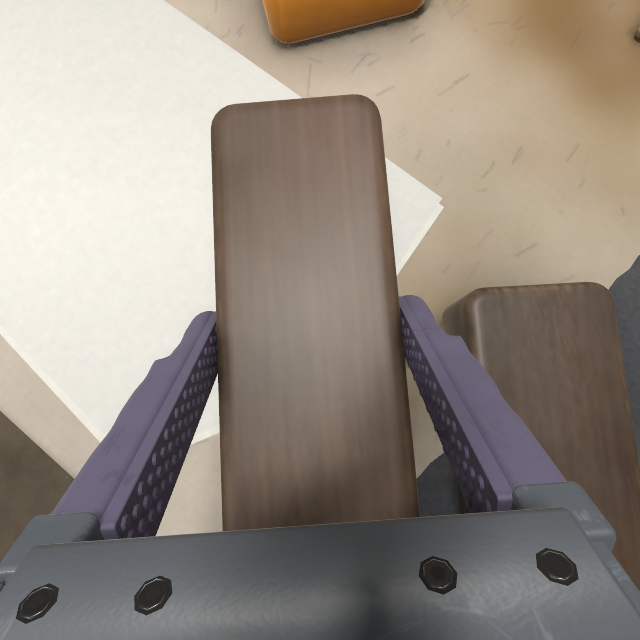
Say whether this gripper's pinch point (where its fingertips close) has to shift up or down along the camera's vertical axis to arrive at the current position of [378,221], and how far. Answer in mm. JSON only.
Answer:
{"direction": "up", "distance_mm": 38}

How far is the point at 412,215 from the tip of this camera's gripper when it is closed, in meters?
0.131

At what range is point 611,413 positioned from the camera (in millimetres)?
192

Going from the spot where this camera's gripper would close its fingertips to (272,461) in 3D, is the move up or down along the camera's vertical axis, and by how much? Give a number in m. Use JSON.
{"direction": "down", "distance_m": 0.049}

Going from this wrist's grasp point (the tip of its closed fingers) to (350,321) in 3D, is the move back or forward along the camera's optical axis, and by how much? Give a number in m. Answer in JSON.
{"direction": "back", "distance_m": 0.021}

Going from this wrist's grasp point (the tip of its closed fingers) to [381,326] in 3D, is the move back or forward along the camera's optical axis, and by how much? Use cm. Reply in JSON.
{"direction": "back", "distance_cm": 2.2}

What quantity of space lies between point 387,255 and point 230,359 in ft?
0.228

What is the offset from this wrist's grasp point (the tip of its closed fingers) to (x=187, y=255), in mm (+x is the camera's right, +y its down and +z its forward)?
(-82, -43, 93)

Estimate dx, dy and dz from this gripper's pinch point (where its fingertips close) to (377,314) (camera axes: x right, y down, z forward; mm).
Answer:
(25, -3, -21)

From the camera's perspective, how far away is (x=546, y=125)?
0.267 metres

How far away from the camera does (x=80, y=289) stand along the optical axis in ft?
0.854

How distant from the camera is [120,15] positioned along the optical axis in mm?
288

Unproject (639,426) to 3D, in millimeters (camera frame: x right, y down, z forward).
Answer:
(190, 63, 239)

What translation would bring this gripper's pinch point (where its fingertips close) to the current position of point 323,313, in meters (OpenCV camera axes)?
(0.006, -0.003, -0.021)

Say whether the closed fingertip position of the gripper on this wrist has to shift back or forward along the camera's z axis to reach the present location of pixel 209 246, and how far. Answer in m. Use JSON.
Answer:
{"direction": "forward", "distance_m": 0.093}

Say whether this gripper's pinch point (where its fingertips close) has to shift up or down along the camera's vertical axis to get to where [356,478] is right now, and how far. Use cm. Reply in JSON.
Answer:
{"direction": "down", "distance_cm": 5.4}

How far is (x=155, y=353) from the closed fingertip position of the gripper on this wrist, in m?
0.132

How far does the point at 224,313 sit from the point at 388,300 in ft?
0.199

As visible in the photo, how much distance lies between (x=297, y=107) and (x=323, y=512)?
0.500 feet

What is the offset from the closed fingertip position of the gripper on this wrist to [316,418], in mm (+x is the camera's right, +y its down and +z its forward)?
(3, 34, -26)
